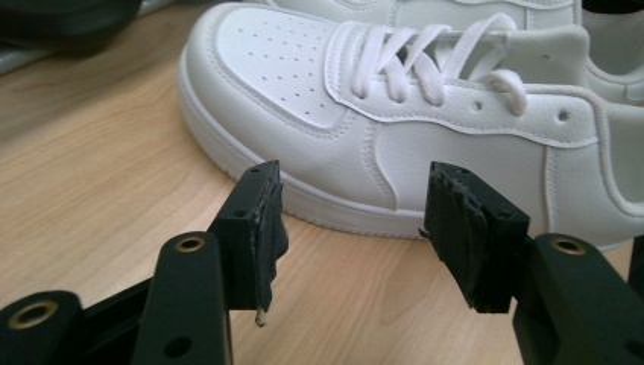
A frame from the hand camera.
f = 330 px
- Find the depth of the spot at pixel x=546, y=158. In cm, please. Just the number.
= 13.7
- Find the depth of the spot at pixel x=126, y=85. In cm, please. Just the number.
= 19.3
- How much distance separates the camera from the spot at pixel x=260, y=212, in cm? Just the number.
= 8.0
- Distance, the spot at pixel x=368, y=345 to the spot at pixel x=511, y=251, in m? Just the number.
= 0.111
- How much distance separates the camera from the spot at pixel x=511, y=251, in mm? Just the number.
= 75
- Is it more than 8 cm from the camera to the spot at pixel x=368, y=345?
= yes
